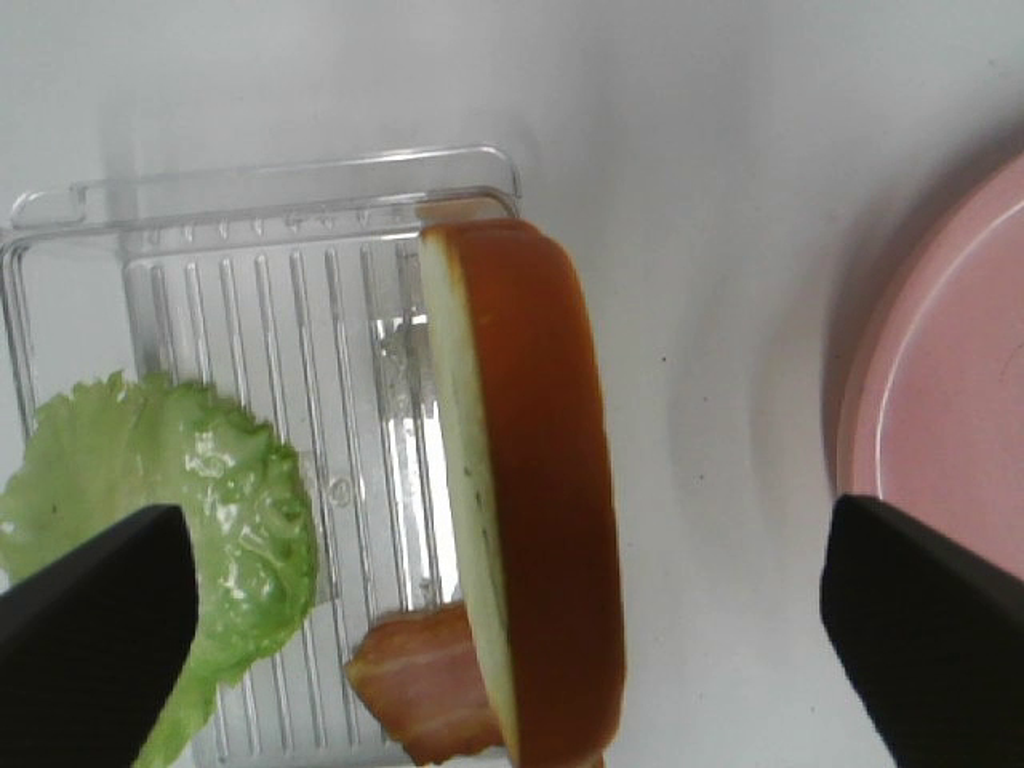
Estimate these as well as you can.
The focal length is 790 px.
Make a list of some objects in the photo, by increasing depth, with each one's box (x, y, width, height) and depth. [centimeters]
- bread slice: [421, 219, 203, 549]; 11.5 cm
- green lettuce leaf: [0, 374, 317, 394]; 21.8 cm
- pink plate: [837, 157, 187, 421]; 24.3 cm
- clear plastic tray: [2, 147, 516, 621]; 25.0 cm
- bacon slice: [346, 603, 156, 162]; 25.5 cm

